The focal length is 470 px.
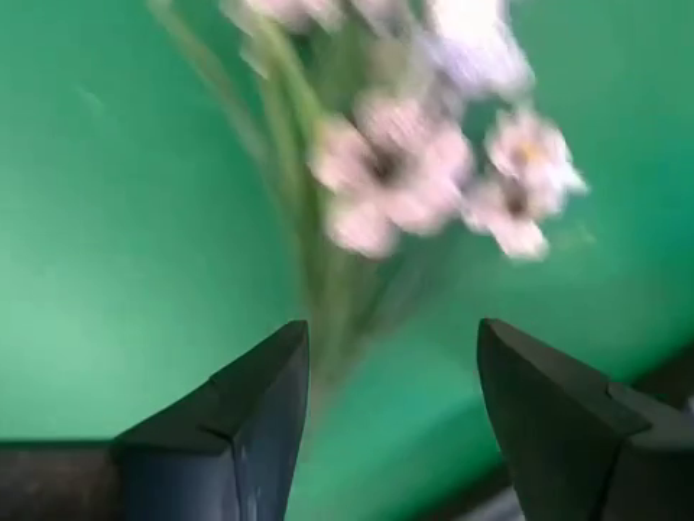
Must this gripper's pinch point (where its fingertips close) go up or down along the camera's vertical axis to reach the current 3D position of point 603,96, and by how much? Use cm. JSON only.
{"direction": "up", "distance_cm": 6.6}

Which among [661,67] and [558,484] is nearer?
[558,484]

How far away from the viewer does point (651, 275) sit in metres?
0.15

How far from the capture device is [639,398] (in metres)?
0.07

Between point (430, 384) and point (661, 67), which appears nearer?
point (661, 67)

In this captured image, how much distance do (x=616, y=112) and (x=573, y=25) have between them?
1.10 inches

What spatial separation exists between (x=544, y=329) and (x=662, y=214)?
2.02 inches

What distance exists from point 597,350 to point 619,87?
8.7cm

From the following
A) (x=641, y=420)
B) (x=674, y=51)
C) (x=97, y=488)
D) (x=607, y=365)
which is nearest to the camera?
(x=97, y=488)

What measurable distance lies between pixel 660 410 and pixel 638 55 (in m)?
0.11

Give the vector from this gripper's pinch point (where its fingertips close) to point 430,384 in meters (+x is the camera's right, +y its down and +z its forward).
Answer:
(0.018, 0.027, 0.062)

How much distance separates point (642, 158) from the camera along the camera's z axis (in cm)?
13.8

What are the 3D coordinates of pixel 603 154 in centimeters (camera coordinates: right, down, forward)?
(7.7, -3.2, 13.8)

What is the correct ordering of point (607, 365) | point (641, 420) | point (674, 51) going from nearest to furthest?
1. point (641, 420)
2. point (674, 51)
3. point (607, 365)

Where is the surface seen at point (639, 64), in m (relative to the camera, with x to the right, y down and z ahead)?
(0.083, -0.055, 0.129)

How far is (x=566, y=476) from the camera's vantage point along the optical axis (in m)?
0.07

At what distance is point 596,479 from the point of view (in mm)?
67

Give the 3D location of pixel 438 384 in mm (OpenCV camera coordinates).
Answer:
(34, 45, 170)

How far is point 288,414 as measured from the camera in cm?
8.0

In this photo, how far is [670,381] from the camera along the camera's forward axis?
158mm

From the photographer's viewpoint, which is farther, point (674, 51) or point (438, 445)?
point (438, 445)

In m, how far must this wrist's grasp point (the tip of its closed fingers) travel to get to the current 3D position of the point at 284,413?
0.04

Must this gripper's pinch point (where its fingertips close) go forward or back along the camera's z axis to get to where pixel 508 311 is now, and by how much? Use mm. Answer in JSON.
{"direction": "forward", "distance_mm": 48}

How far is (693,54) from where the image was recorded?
127 millimetres

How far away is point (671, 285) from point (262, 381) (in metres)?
0.14

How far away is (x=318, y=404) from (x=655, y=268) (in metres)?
0.13

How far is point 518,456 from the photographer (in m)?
0.10
